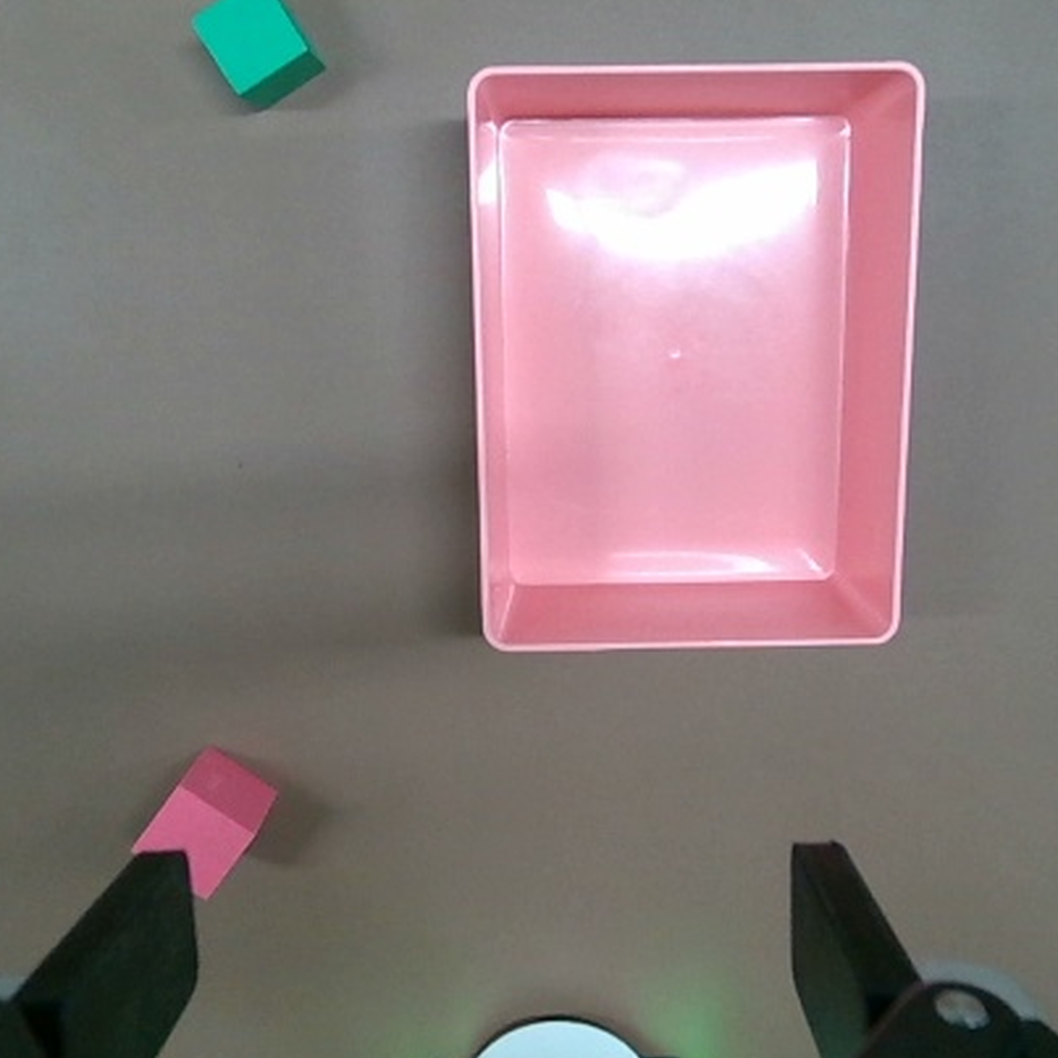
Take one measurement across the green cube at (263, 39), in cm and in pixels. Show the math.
Physical size ≈ 4.8 cm
Edge pixels: (222, 67), (291, 21)
Size in the image = √((291 - 222)² + (67 - 21)²) = 83 px
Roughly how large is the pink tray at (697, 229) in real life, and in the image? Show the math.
Physical size ≈ 32.6 cm
Edge pixels: (696, 66), (704, 644)
Size in the image = √((704 - 696)² + (644 - 66)²) = 578 px
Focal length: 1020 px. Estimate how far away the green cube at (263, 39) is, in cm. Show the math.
Distance = focal length · physical size / size in the image = 1020 · 4.8 / 83 = 59.0 cm
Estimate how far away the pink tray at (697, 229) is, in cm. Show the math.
Distance = focal length · physical size / size in the image = 1020 · 32.6 / 578 = 57.5 cm
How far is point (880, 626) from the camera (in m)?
0.594
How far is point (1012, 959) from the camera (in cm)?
74.3
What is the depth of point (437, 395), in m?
0.659
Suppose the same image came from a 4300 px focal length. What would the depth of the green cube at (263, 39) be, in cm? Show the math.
Distance = focal length · physical size / size in the image = 4300 · 4.8 / 83 = 248.7 cm
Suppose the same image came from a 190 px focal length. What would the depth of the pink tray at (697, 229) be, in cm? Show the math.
Distance = focal length · physical size / size in the image = 190 · 32.6 / 578 = 10.7 cm
